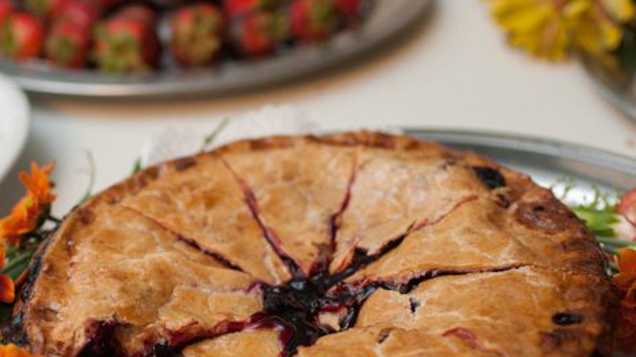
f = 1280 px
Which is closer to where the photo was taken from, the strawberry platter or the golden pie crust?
The golden pie crust

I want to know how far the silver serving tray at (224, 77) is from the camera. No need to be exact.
Roughly 811 mm

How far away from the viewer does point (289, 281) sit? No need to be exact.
Roughly 573 mm

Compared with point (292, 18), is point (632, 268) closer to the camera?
Yes

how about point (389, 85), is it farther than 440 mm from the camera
Yes

